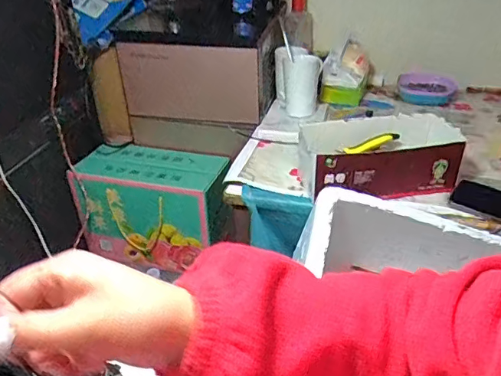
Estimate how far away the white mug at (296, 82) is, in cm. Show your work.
Edges: (297, 46), (300, 118)
True size ≈ 16.1 cm
Size in pixels = sqrt((300 - 297)^2 + (118 - 46)^2) = 72 px
Focal length ≈ 480 px
Distance = focal length * true size / size in pixels = 480 * 16.1 / 72 = 107.3 cm
